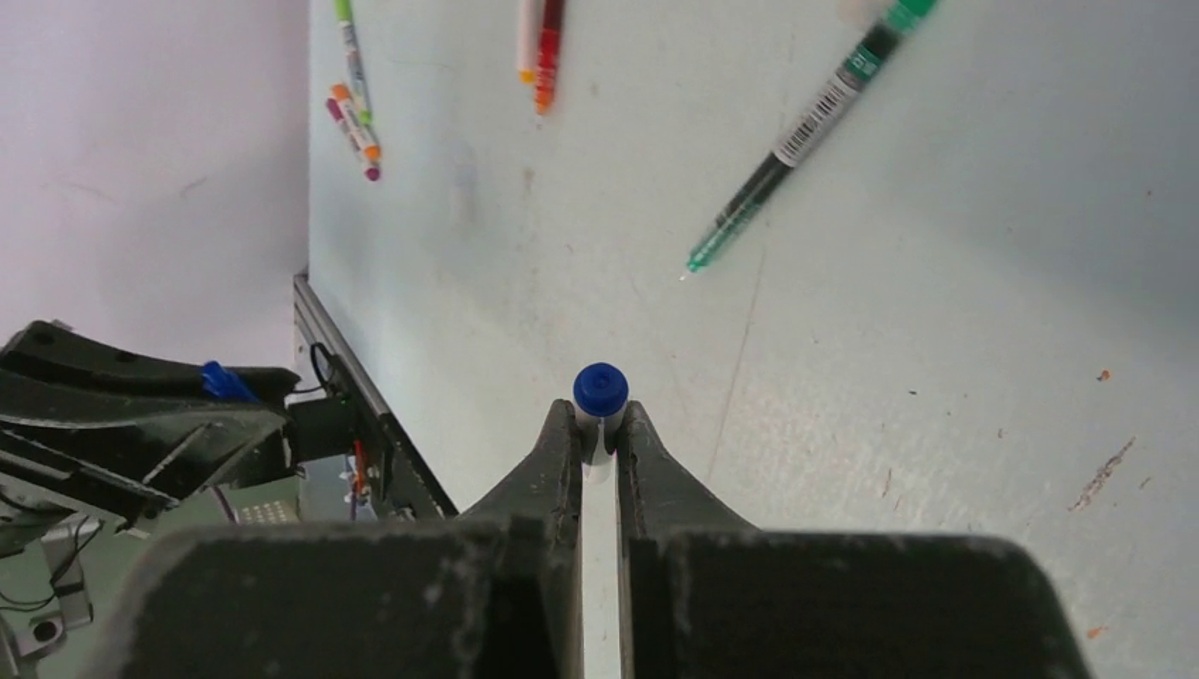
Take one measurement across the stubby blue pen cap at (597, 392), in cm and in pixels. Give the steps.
Physical span ~ 1.1 cm
Endpoints: (582, 408), (619, 371)
Span in the image = sqrt((619 - 582)**2 + (408 - 371)**2) = 52 px
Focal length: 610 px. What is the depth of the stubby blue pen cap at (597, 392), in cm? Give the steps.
Depth = focal length * physical span / span in the image = 610 * 1.1 / 52 = 12.9 cm
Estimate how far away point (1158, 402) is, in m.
0.14
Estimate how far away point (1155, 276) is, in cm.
13.5
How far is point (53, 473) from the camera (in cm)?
28.5
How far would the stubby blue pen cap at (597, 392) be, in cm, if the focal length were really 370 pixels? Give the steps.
Depth = focal length * physical span / span in the image = 370 * 1.1 / 52 = 7.8 cm
